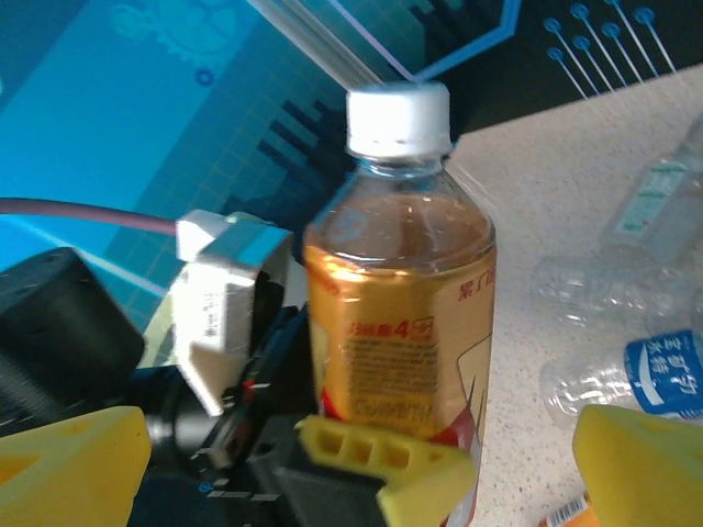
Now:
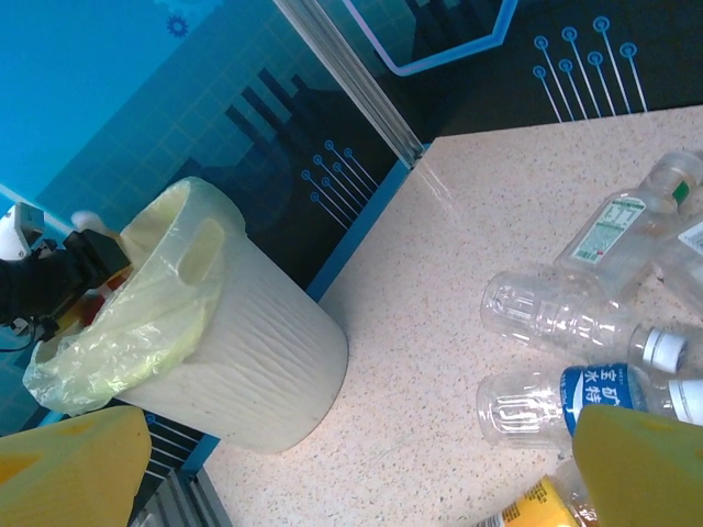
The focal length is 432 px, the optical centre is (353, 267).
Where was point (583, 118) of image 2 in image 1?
[609, 90]
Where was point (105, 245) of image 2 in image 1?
moved
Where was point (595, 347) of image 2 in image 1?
[656, 318]
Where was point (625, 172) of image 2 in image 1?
[661, 137]
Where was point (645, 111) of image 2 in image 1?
[674, 72]
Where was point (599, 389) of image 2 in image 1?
[665, 359]
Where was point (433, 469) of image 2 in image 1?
[507, 461]
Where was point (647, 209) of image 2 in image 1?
[690, 171]
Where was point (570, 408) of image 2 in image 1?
[638, 383]
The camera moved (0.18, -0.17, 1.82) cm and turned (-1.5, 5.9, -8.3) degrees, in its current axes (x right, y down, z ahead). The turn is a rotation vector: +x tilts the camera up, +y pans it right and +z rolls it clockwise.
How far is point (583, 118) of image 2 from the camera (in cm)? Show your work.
Match in image 1: (609, 90)
Lens distortion: small
Corrected for the turn = (609, 90) rotated by (1.5, -5.9, 8.3) degrees = (576, 121)
Shift in x = 576 − 583 = -7 px, too small to triangulate
Estimated depth ≈ 58.6 cm
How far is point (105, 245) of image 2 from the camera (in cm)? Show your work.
Match in image 1: it moved, so can't triangulate
Estimated depth ≈ 45.7 cm
